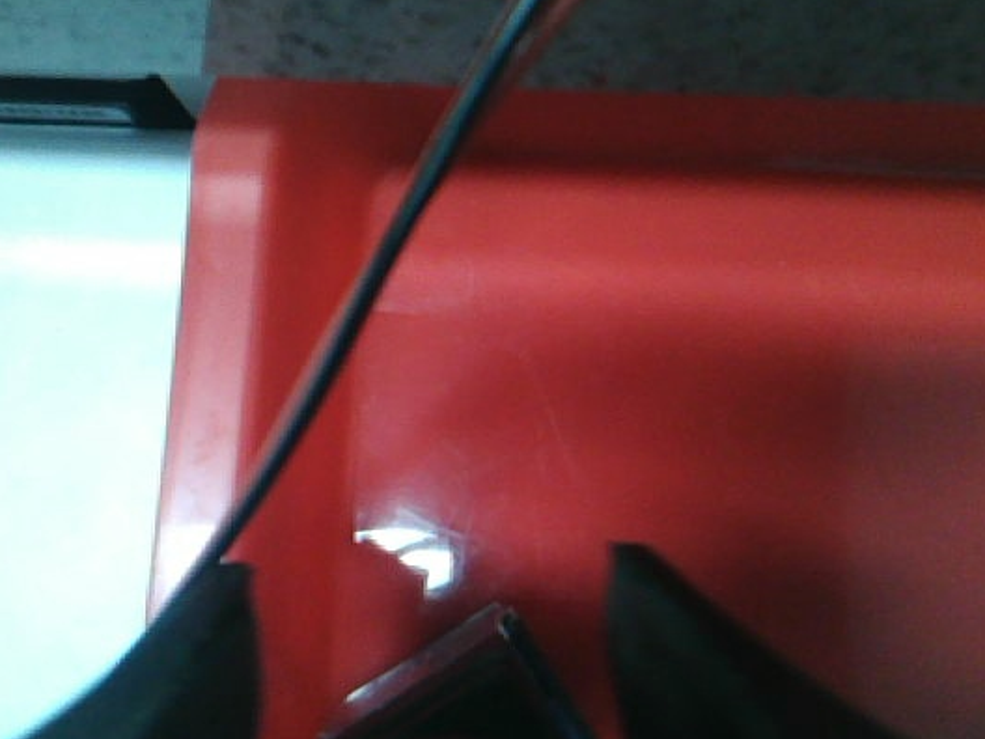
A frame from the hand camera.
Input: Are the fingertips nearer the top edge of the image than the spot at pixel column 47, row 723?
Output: yes
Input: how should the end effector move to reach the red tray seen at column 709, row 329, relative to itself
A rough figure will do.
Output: 2 inches right, 1 inch up and 2 inches forward
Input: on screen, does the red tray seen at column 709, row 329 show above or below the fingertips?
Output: above
